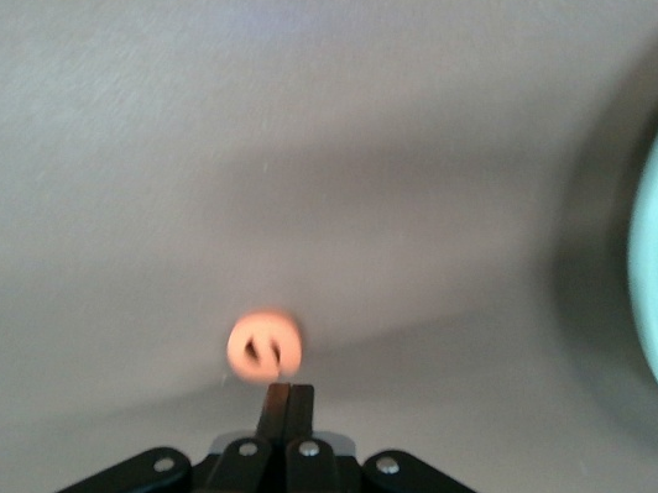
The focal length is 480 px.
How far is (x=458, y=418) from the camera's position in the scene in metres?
0.19

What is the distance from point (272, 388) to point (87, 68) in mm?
120

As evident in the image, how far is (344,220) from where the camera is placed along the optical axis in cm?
16.9

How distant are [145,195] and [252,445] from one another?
0.09 metres

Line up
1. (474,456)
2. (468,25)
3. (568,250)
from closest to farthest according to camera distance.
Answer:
(468,25)
(568,250)
(474,456)

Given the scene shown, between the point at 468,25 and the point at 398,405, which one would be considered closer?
the point at 468,25

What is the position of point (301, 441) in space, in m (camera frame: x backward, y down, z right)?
(-0.121, 0.049, -0.007)

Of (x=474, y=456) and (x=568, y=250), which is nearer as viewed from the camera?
(x=568, y=250)

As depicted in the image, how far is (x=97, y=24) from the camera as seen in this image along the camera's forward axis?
5.89 inches

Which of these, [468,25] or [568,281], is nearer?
[468,25]

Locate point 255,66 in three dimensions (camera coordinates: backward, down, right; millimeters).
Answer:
(-155, -59, -24)

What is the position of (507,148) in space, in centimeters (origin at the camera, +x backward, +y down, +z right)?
(-16.4, -3.4, 6.1)

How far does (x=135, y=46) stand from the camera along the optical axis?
5.97 inches

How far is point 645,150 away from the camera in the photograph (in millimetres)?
165

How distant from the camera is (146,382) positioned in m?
0.18

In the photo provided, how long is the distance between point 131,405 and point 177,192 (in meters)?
0.09

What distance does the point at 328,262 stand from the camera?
0.17 m

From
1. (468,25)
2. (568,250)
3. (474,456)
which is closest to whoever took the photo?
(468,25)

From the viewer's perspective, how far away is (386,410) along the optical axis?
189mm

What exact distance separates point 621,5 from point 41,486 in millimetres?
278

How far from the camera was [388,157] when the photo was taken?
0.16 meters

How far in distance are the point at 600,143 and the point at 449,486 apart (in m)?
0.13

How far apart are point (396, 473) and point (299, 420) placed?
36 millimetres
